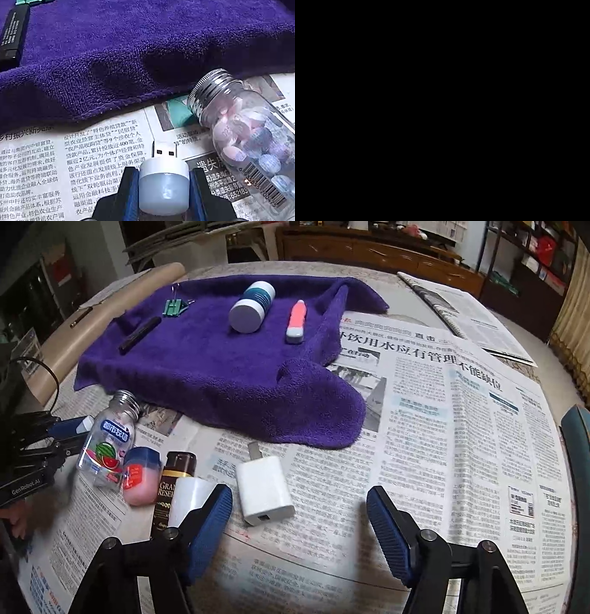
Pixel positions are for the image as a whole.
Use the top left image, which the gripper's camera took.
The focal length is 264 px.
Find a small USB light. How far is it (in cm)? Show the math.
Location: (163, 185)
Endpoints: (138, 182), (189, 182)
Span in pixels = 189 − 138 = 51 px
True span ≈ 2.1 cm
Depth = focal length × true span ÷ span in pixels = 264 × 2.1 ÷ 51 = 10.9 cm
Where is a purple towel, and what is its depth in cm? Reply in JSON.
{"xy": [123, 35], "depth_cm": 19.1}
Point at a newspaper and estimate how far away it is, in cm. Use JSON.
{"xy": [5, 189], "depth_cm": 11.9}
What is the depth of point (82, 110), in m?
0.137
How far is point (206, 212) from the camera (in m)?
0.083
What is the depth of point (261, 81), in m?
0.174
